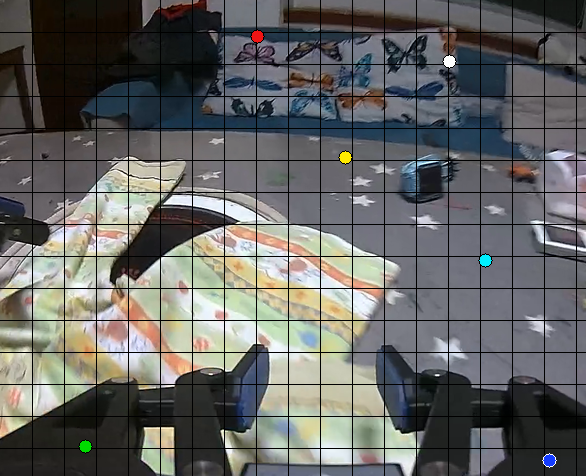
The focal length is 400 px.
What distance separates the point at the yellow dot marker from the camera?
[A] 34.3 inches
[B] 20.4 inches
[B]

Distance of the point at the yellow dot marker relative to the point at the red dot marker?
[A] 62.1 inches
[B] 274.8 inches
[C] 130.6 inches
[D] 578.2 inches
[A]

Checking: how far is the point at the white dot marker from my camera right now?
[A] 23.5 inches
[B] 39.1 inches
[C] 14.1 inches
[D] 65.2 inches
[D]

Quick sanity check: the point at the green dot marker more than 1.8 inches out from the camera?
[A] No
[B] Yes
[B]

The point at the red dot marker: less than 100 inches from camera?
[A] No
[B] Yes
[B]

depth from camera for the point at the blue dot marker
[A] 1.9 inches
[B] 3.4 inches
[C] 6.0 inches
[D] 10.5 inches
[A]

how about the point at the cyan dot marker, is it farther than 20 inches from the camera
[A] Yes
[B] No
[B]

